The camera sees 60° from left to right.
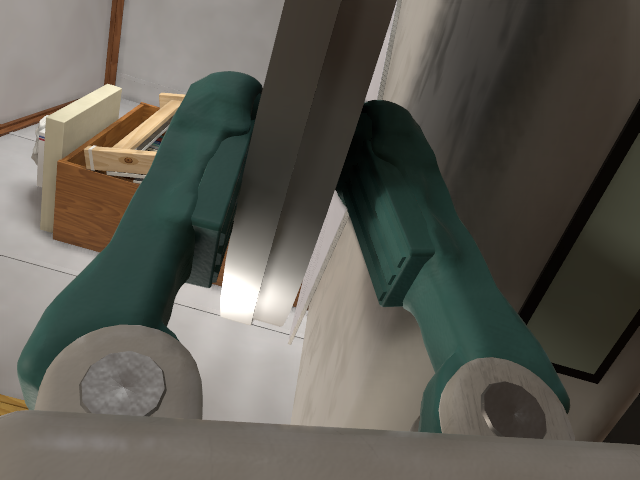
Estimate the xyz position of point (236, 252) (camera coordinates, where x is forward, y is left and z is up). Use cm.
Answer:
(10.9, 1.6, -0.2)

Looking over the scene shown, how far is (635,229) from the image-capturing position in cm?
13.1

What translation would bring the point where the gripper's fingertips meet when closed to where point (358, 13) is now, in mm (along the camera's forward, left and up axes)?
(-36, -10, 11)

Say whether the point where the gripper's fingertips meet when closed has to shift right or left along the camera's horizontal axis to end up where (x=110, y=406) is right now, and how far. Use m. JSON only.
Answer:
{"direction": "left", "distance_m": 0.019}

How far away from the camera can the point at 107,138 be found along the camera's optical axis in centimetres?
222.8

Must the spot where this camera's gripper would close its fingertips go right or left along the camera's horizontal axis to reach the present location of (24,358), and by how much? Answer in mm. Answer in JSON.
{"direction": "left", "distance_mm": 31}

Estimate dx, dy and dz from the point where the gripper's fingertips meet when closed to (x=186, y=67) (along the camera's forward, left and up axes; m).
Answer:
(3.216, 0.795, 1.009)

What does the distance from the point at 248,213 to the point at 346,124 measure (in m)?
0.024

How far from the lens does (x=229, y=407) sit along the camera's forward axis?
1.595 meters

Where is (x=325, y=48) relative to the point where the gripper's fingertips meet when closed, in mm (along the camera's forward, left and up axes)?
(-36, -5, 6)

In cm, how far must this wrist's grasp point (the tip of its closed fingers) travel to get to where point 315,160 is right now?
2.7

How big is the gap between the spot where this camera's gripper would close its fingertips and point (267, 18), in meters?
3.308

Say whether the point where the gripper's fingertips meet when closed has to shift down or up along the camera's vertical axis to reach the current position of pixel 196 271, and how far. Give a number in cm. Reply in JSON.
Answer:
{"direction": "down", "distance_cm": 2.9}

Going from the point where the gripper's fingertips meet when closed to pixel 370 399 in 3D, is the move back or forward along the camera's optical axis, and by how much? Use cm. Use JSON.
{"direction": "forward", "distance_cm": 6.0}

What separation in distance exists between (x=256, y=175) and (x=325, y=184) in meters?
0.012

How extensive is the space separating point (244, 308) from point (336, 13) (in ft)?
0.230

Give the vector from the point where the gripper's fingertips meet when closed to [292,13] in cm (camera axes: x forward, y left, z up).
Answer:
(-3.7, 0.0, 1.1)

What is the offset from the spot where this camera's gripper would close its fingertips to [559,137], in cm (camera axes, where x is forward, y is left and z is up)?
(0.5, -5.8, 0.0)

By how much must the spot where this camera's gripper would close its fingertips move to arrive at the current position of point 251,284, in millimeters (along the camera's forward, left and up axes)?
(-4, 10, -33)

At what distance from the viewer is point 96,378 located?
6.3 cm
